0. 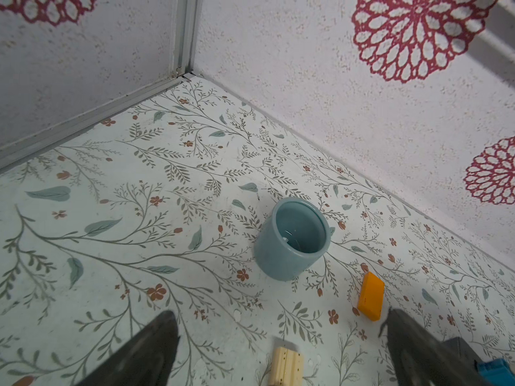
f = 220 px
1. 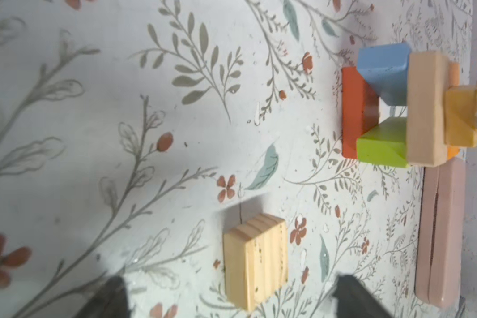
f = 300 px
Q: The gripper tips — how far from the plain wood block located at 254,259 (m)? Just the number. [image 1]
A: 0.041
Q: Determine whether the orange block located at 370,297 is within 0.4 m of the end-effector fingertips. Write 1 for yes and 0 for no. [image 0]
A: 1
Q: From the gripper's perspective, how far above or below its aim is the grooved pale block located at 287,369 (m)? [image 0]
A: 0.152 down
